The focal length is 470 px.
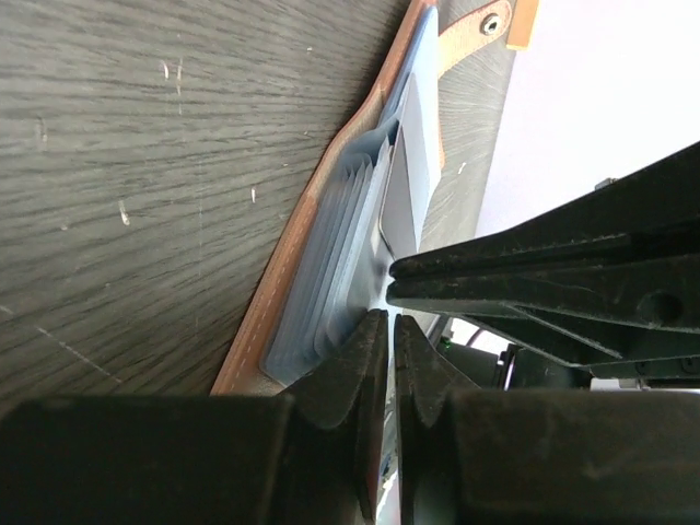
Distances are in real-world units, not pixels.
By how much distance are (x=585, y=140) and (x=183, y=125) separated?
65.3 centimetres

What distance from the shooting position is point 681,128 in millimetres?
569

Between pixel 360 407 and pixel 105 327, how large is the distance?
4.1cm

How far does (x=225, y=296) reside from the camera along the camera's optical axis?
10.4 centimetres

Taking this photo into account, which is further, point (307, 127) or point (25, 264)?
point (307, 127)

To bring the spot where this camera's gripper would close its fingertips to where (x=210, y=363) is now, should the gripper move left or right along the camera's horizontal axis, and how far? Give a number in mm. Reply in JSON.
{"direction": "left", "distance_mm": 41}

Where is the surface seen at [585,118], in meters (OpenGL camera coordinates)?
(0.316, 0.193, -0.606)

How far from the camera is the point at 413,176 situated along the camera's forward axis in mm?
184

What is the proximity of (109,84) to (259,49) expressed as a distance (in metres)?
0.036

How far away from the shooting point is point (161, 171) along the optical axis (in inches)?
3.05

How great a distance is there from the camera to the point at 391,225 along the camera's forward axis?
0.155 meters

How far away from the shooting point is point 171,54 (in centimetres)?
7.3

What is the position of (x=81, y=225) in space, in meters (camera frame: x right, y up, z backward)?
(-0.036, 0.005, -0.067)

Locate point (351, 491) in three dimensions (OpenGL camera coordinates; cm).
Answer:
(0.0, -3.2, -6.5)

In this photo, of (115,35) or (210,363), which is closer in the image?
(115,35)

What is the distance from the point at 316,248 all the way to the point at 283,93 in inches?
1.52

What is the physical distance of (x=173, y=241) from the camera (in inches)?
3.32

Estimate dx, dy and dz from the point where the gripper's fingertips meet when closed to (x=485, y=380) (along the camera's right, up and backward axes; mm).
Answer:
(111, -88, -271)

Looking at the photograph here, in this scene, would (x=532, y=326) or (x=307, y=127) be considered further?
(x=532, y=326)

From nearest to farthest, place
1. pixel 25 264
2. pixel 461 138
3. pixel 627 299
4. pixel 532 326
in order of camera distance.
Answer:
pixel 25 264 < pixel 627 299 < pixel 532 326 < pixel 461 138

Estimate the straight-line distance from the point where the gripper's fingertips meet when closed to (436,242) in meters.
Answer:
0.223

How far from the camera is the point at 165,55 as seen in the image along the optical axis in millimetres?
73

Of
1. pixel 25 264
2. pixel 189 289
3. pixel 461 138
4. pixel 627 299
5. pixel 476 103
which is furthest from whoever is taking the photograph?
pixel 476 103

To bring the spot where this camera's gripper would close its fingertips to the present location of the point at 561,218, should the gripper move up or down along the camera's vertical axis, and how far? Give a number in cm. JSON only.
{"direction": "up", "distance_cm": 3.1}

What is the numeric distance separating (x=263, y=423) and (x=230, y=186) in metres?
0.069

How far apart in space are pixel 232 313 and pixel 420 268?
0.209 ft

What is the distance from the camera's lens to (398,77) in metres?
0.148
